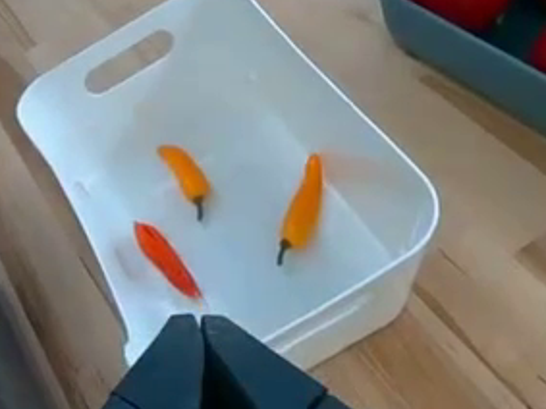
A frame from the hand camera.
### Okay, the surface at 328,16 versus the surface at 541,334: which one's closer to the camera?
the surface at 541,334

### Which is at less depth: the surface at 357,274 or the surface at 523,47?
the surface at 357,274

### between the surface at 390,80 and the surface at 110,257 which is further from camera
the surface at 390,80

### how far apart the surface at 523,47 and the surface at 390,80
roughly 0.069 meters

